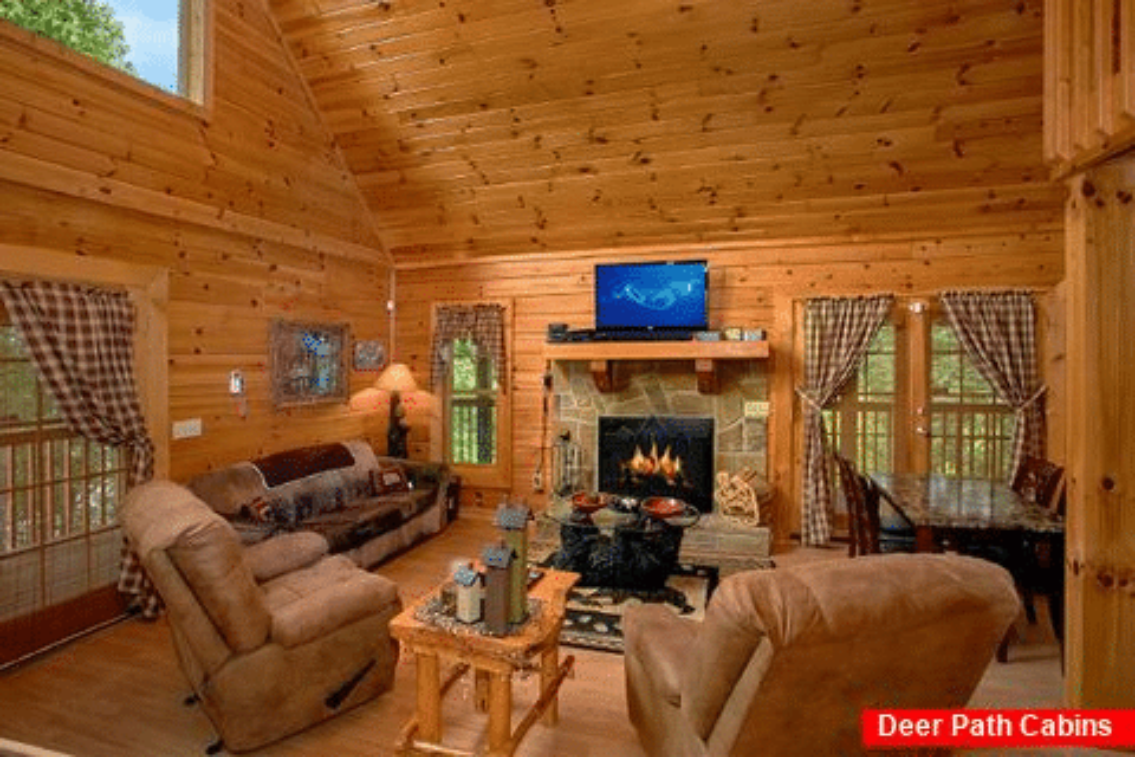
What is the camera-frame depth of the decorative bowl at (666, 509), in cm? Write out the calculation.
Edges: (641, 507), (685, 508)
Real size across the view: about 29.9 cm
Size in the image = sqrt((685 - 641)^2 + (508 - 507)^2) = 44 px
Focal length: about 630 px
Distance = focal length * real size / size in the image = 630 * 29.9 / 44 = 428.1 cm
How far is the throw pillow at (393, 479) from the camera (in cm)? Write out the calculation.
Edges: (371, 479), (410, 480)
Real size across the view: about 35.0 cm
Size in the image = sqrt((410 - 371)^2 + (480 - 479)^2) = 39 px
Distance = focal length * real size / size in the image = 630 * 35.0 / 39 = 565.4 cm
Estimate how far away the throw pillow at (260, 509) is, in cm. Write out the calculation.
Edges: (241, 510), (275, 510)
Real size across the view: about 23.0 cm
Size in the image = 275 - 241 = 34 px
Distance = focal length * real size / size in the image = 630 * 23.0 / 34 = 426.2 cm
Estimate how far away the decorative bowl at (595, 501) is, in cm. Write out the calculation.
Edges: (570, 499), (614, 501)
Real size across the view: about 30.6 cm
Size in the image = sqrt((614 - 570)^2 + (501 - 499)^2) = 44 px
Distance = focal length * real size / size in the image = 630 * 30.6 / 44 = 438.1 cm
